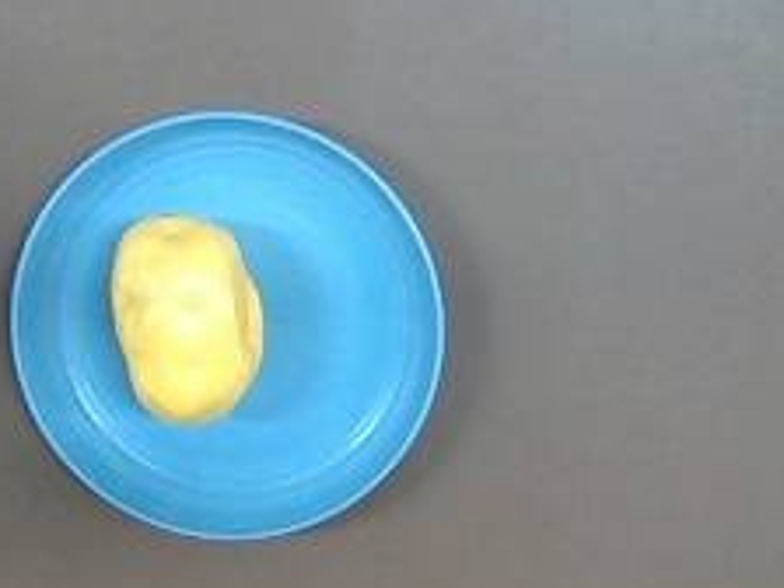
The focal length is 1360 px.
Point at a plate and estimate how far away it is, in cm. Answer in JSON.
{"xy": [327, 421], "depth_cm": 64.0}
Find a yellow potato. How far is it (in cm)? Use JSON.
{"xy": [187, 306], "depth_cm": 58.0}
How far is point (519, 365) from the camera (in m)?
0.643
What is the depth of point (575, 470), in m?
0.650
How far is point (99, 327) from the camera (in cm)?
63.5
